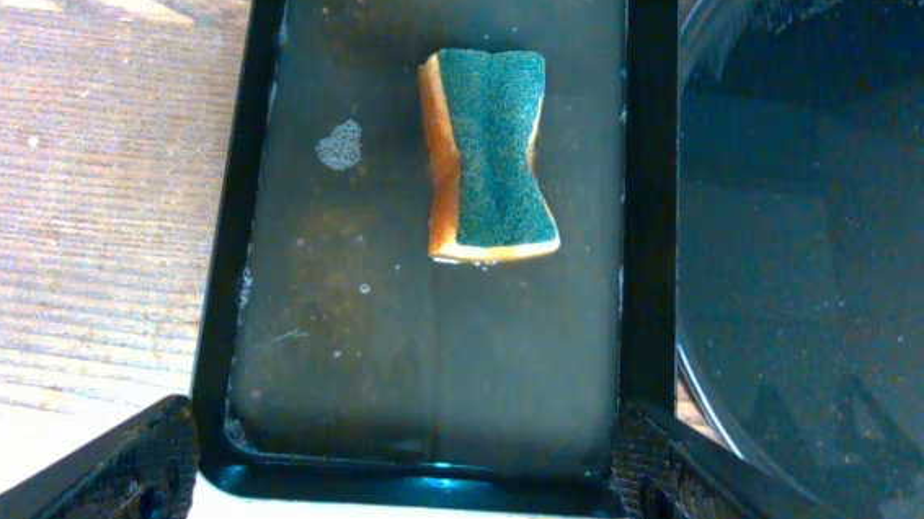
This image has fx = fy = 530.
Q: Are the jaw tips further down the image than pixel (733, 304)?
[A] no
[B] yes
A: [B]
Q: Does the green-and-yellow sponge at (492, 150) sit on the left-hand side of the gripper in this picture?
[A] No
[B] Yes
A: [A]
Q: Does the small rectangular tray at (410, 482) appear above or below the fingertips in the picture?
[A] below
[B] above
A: [A]
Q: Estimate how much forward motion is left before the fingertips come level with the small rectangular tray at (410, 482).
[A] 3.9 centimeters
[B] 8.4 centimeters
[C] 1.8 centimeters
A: [B]
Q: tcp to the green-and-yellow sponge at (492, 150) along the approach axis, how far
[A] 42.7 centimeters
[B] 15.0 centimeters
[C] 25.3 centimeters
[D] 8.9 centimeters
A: [B]
